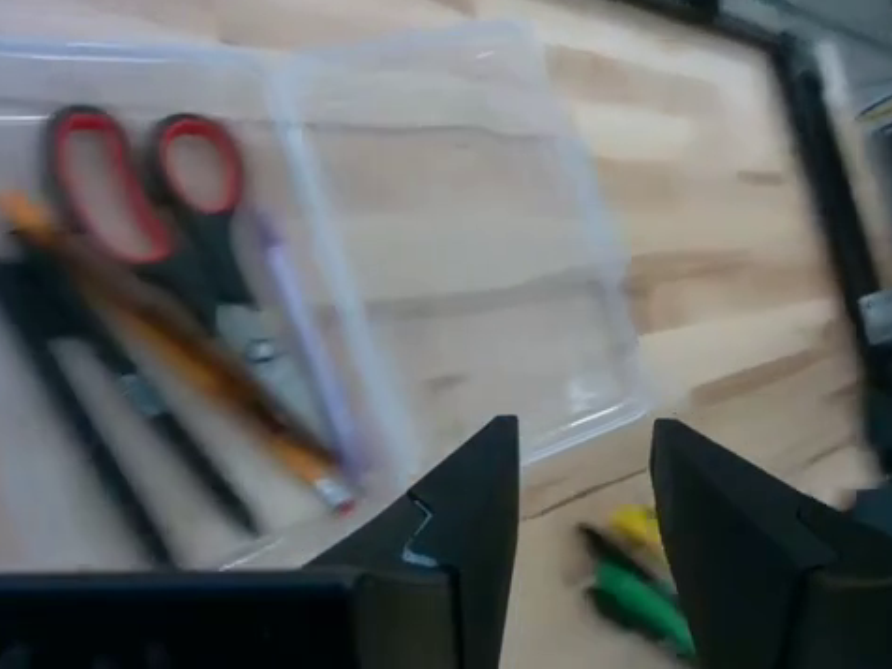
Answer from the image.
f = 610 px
[INFO] the orange pencil at pixel (173,351) distance from fingertips (centimeters): 21
